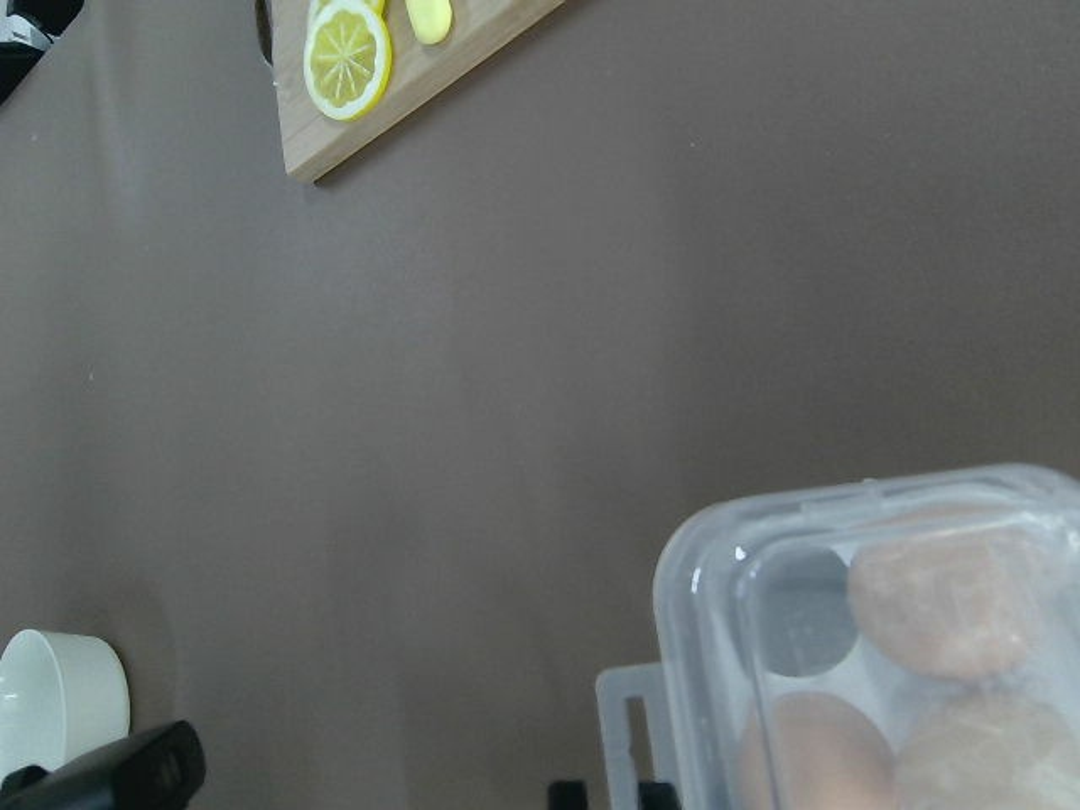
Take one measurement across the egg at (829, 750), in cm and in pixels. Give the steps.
True span: about 4.1 cm
Edge pixels: (741, 750), (890, 750)
Apparent span = 890 - 741 = 149 px
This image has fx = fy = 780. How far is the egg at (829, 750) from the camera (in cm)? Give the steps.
Distance from the camera = focal length * true span / apparent span = 780 * 4.1 / 149 = 21.5 cm
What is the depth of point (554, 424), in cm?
32.8
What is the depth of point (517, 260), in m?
0.35
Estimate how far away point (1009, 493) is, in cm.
22.5
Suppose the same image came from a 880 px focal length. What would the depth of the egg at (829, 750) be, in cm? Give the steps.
Distance from the camera = focal length * true span / apparent span = 880 * 4.1 / 149 = 24.2 cm
